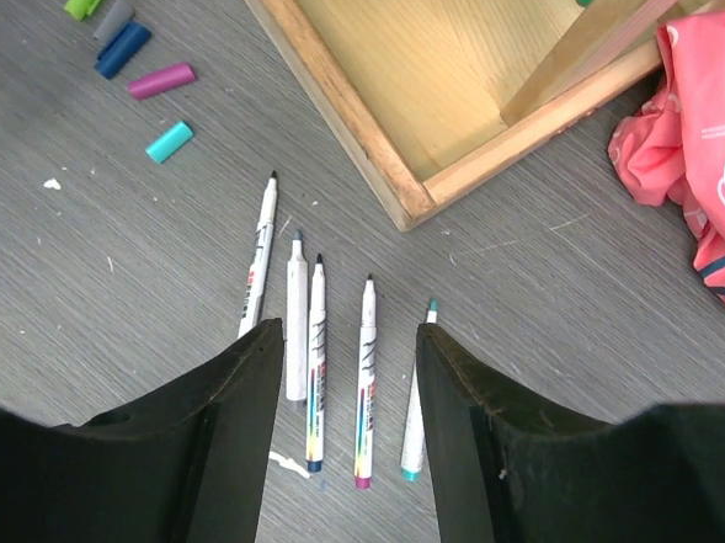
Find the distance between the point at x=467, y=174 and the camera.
26.2 centimetres
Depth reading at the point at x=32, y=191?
30.8 centimetres
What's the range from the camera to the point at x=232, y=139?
31.4 centimetres
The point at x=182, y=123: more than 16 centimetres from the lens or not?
yes
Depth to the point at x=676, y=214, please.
32.0 centimetres
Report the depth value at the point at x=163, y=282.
30.7 centimetres
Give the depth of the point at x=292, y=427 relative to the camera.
30.5 centimetres
